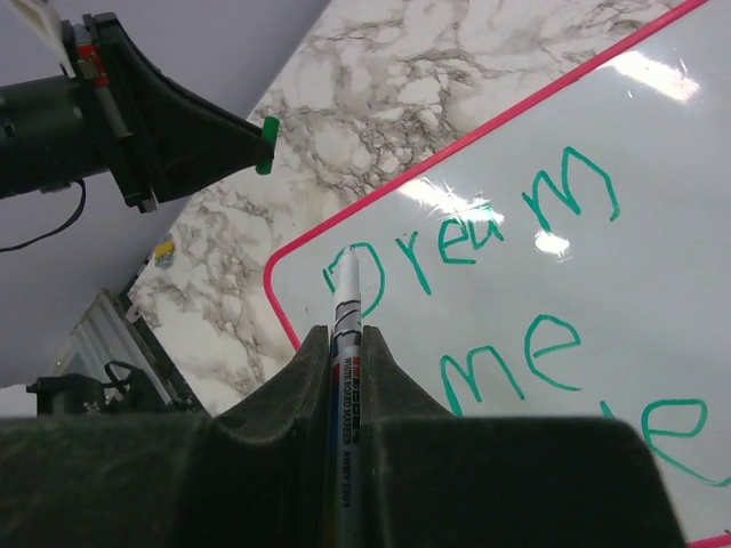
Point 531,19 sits 48.4 centimetres from the camera.
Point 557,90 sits 24.8 centimetres from the camera.
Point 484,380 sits 28.5 centimetres from the camera.
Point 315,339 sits 13.2 centimetres from the camera.
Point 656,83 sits 23.2 centimetres from the camera.
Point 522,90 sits 45.9 centimetres from the camera.
